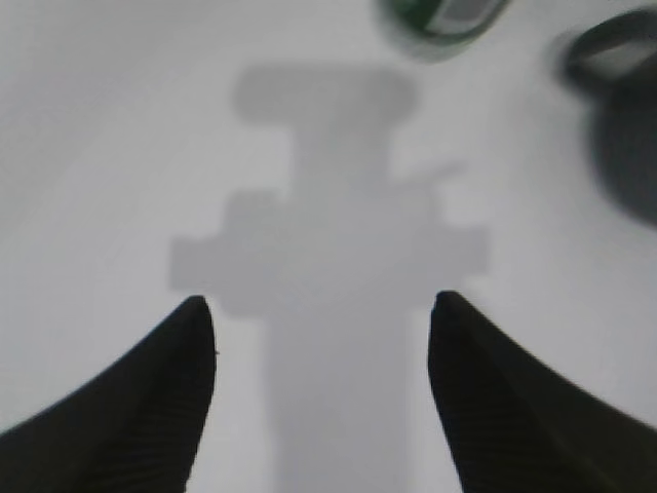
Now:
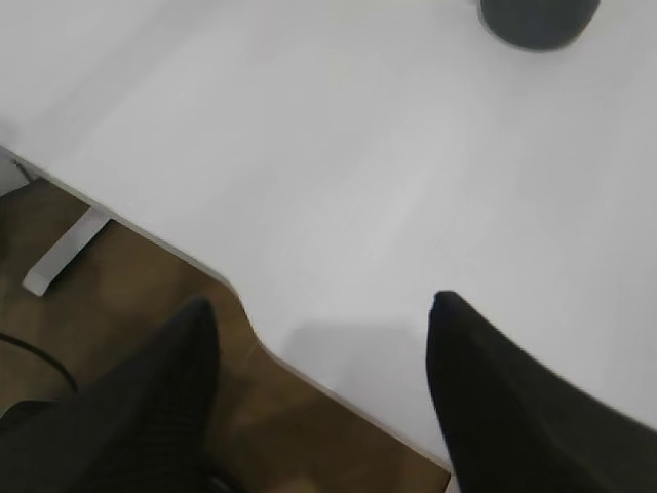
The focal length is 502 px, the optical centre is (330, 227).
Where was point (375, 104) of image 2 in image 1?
[369, 345]
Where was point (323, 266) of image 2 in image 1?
out of view
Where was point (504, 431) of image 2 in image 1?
on the gripper
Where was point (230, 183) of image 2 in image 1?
out of view
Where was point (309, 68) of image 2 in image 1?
[268, 257]
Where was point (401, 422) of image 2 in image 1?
out of view
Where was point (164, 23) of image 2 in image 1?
[4, 122]
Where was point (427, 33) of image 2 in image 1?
[469, 192]
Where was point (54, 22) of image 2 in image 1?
out of view
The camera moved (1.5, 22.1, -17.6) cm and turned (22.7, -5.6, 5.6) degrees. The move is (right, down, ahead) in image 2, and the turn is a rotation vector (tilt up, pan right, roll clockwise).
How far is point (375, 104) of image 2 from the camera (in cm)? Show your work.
In image 1: (369, 345)
Lens distortion: small
Corrected for the turn = (369, 345) rotated by (-22.7, 5.6, -5.6) degrees = (458, 586)
Shift in y = 586 − 104 = 482 px
Pixels from centre = 586 − 227 = 359 px
Depth = (focal length × move down − pixels from centre × move ahead) / shift = (502 × 22.1 − 359 × (-17.6)) / 482 = (11094.2 − (-6318.4)) / 482 = 17412.6 / 482 = 36.1 cm
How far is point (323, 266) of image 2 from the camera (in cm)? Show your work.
In image 1: out of view, so can't triangulate
Depth by eye ≈ 29.8 cm
